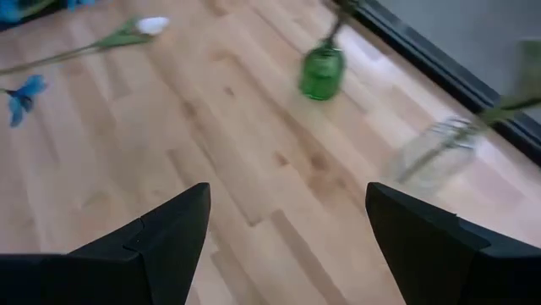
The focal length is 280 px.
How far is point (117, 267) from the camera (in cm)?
5.0
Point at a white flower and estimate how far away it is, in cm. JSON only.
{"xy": [150, 25], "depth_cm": 48.0}
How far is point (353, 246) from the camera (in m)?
0.321
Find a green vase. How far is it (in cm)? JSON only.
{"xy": [324, 63], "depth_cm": 37.8}
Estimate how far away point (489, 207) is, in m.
0.338
